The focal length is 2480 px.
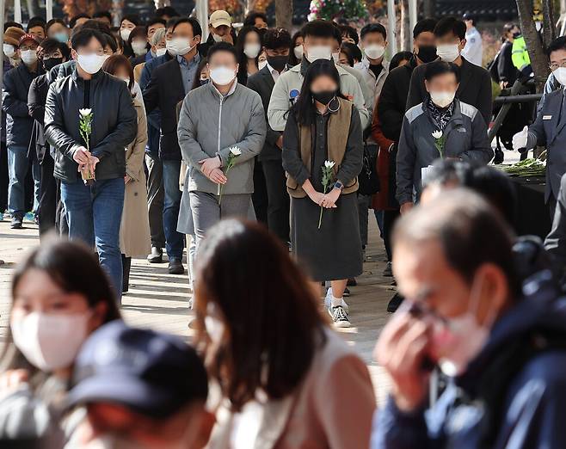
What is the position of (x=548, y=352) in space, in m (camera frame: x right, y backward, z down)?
(0.48, -4.45, 0.23)

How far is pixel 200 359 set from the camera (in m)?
4.95

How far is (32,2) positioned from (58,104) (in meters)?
56.7

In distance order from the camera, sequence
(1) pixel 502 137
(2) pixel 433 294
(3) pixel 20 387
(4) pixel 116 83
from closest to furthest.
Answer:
(2) pixel 433 294
(3) pixel 20 387
(4) pixel 116 83
(1) pixel 502 137

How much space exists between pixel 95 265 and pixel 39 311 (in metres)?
0.32

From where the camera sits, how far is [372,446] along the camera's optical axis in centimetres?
532

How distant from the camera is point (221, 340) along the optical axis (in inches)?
247

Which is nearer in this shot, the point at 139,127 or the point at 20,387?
the point at 20,387

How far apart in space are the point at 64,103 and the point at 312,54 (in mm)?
2259

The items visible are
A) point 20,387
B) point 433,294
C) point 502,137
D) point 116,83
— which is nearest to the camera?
point 433,294

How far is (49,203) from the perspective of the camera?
68.0ft

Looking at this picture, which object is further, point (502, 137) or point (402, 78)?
point (502, 137)

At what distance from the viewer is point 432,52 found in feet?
66.9

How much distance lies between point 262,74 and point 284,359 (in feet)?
47.4

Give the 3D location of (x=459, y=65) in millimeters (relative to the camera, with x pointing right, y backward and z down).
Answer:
(1353, -18969, -1215)

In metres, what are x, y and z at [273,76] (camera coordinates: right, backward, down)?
(-0.08, -20.62, -1.23)

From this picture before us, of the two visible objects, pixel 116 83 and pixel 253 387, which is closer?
pixel 253 387

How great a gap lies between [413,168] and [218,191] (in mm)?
1430

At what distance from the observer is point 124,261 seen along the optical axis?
2039cm

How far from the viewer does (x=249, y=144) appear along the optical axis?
17656mm

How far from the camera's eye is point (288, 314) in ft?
20.5

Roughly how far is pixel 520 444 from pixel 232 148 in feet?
43.3

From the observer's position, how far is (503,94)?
29.4 m
